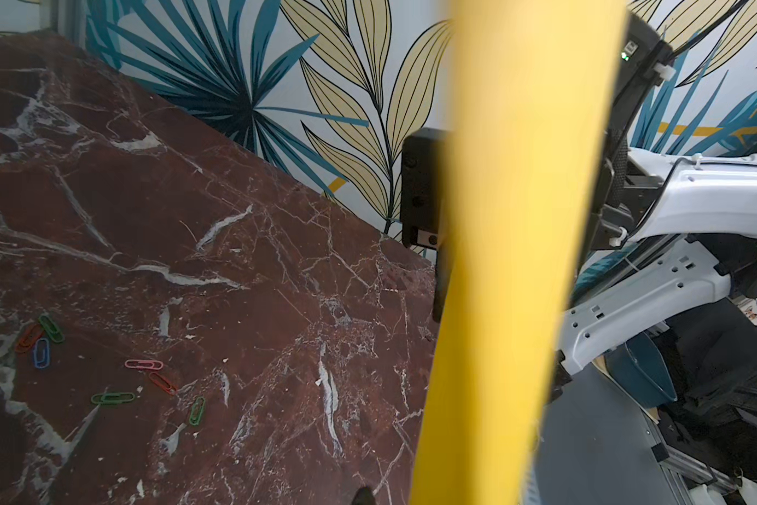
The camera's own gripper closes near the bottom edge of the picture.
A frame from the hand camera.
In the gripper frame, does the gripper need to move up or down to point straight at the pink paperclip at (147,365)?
down
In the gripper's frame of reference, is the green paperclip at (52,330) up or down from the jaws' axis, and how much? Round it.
0.08 metres down
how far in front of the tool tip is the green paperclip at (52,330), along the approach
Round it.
about 0.20 metres
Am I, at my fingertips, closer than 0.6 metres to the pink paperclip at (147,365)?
yes
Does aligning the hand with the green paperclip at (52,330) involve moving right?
no
